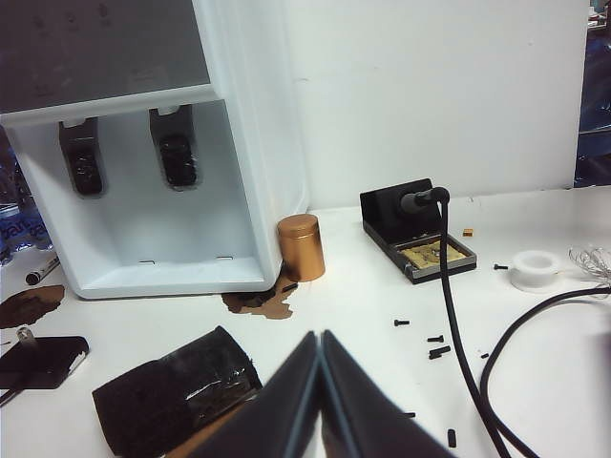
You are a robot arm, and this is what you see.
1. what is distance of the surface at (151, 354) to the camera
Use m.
0.403 meters
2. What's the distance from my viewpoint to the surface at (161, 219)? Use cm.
53.5 centimeters
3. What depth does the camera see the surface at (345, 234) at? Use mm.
569 millimeters
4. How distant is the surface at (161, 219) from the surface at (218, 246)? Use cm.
7.6 centimeters
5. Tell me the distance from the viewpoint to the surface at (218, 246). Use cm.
54.0 centimeters
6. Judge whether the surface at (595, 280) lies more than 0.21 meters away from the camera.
Yes
